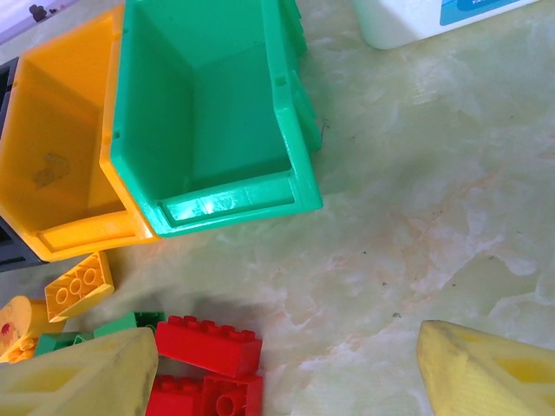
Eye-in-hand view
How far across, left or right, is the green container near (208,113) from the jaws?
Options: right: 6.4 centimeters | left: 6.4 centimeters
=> left: 6.4 centimeters
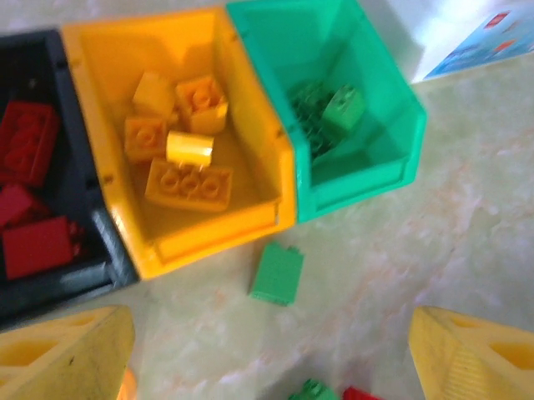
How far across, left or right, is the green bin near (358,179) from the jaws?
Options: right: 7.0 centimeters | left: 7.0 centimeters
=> right: 7.0 centimeters
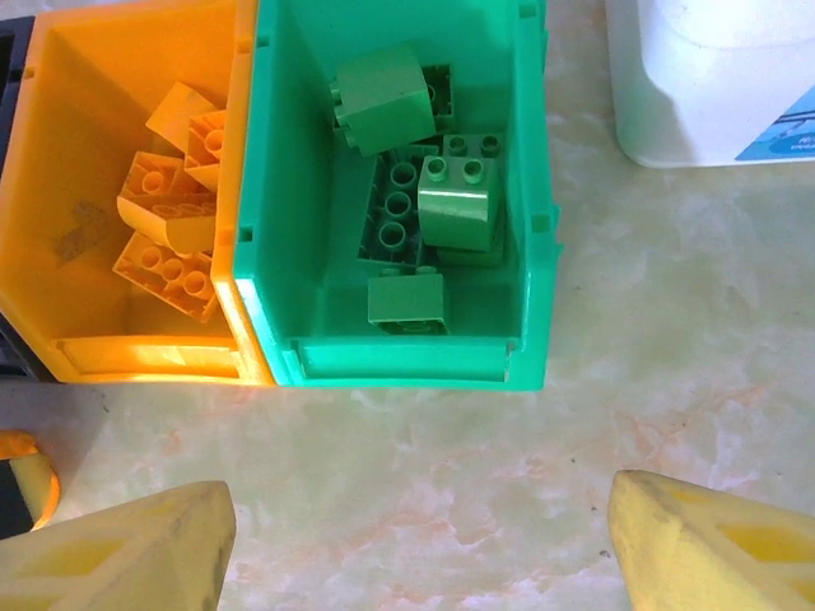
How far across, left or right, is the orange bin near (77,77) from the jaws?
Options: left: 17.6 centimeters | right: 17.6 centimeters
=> left: 17.6 centimeters
